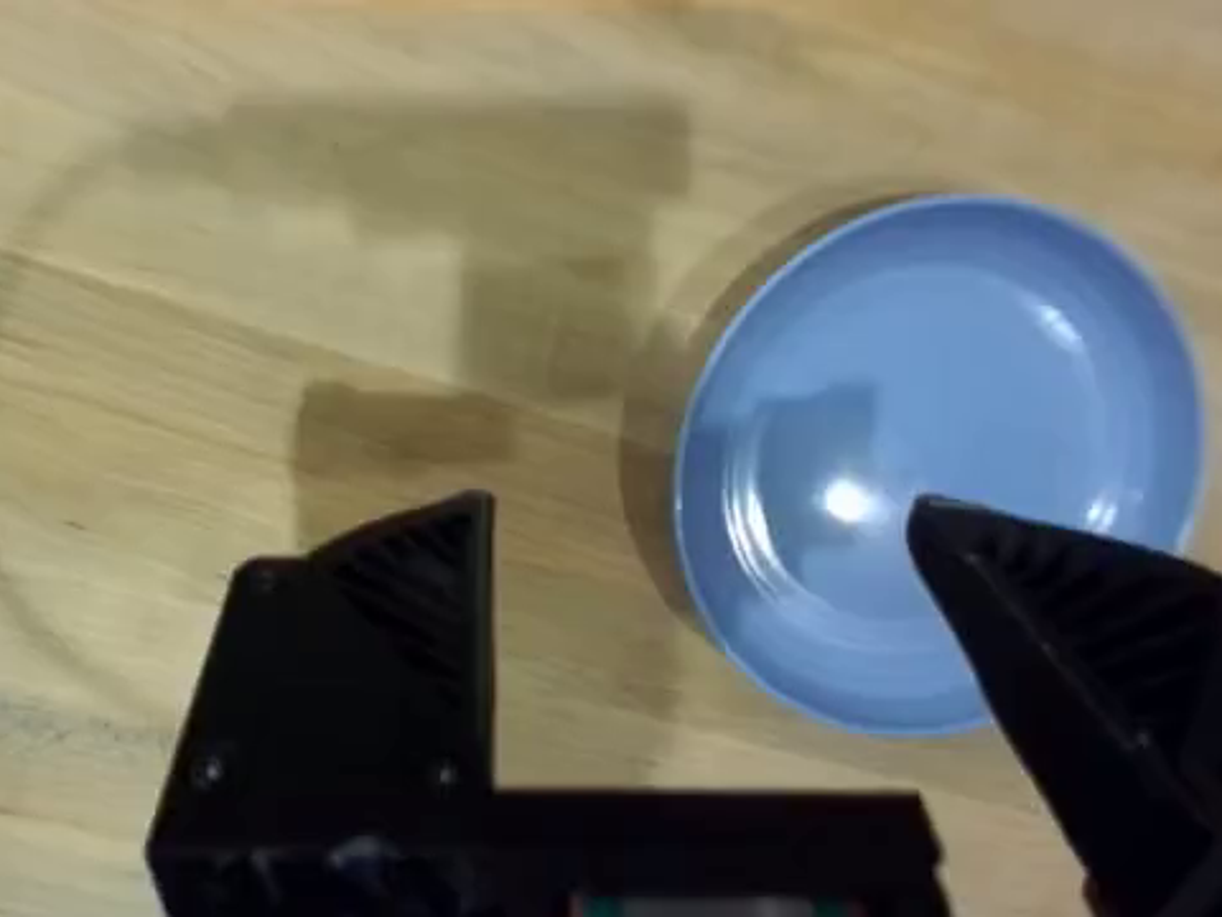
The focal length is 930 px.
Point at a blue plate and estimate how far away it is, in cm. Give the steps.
Location: (950, 357)
Edges: (721, 641), (1134, 266)
Span in the image = sqrt((1134 - 721)**2 + (641 - 266)**2) = 558 px
Actual span ~ 17.2 cm
Depth = focal length * actual span / span in the image = 930 * 17.2 / 558 = 28.7 cm
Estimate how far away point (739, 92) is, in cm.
29.0
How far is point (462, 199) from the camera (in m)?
0.29
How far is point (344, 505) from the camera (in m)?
0.30
